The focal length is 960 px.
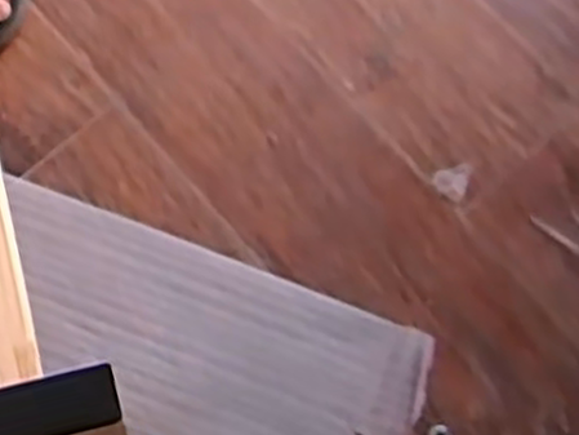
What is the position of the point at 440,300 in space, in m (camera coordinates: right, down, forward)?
(0.123, 0.070, 0.854)

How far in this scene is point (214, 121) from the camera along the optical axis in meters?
0.858

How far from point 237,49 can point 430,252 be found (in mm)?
246

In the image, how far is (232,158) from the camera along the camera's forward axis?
0.852 metres

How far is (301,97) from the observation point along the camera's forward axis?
87.4cm

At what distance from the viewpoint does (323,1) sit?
0.899 metres

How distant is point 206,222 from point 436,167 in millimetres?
207

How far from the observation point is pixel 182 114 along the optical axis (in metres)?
0.858

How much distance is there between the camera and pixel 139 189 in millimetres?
831

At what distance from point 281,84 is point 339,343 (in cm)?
23.6

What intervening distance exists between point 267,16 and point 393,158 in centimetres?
17.3

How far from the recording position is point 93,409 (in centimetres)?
24.4

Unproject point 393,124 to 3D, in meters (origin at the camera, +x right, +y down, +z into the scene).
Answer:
(0.089, -0.083, 0.884)

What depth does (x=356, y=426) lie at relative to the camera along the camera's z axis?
2.653ft

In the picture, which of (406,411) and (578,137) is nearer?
(406,411)

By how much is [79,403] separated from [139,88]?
637 mm

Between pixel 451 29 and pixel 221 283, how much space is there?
320 mm

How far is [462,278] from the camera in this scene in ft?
2.818

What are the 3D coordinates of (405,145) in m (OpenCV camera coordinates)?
(0.098, -0.064, 0.880)
